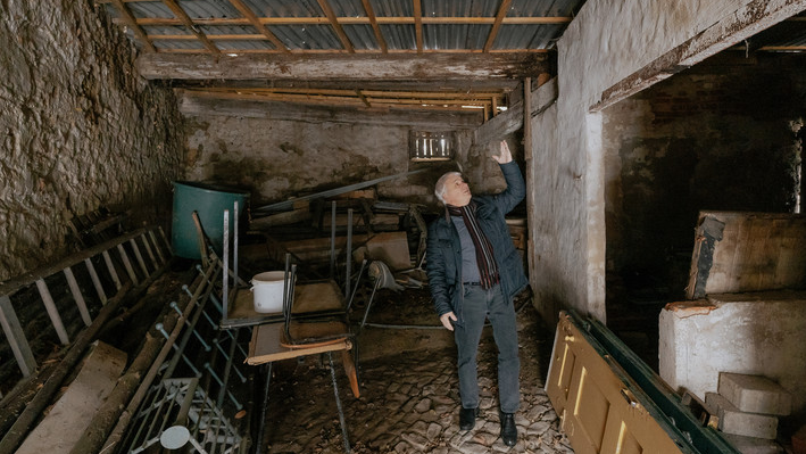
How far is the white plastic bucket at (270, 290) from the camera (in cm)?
254.3
